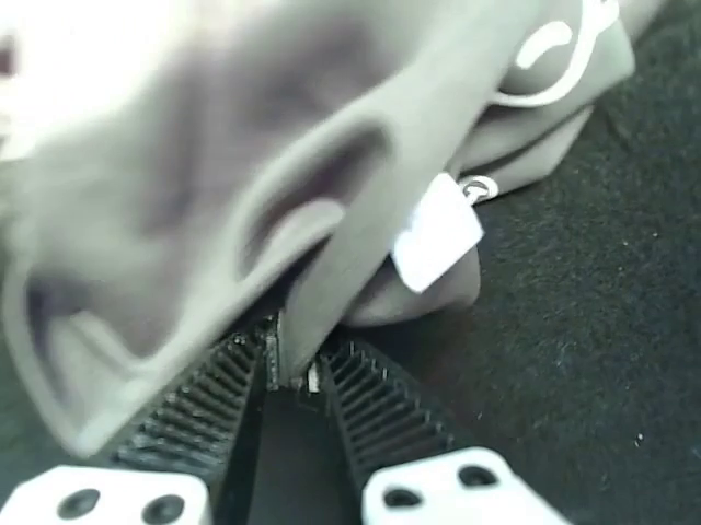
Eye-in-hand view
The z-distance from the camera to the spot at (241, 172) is 14.1 centimeters.
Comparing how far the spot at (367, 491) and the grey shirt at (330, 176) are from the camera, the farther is the grey shirt at (330, 176).
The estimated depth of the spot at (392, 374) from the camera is 12.5 centimeters.
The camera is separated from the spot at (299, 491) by 16.3 centimeters.
